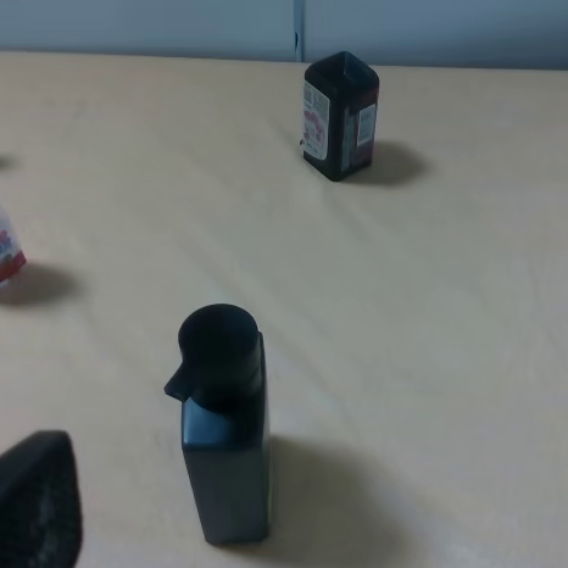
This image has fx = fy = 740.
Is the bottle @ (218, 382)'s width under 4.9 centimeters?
yep
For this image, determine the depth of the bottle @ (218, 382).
30.0 centimeters
